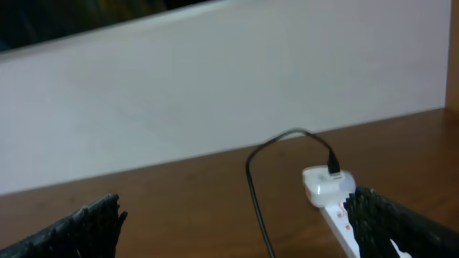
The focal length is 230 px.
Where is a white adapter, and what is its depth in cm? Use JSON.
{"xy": [330, 187], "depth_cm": 33.6}
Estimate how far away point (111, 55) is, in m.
0.568
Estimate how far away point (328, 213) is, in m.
0.333
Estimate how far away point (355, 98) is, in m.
0.620
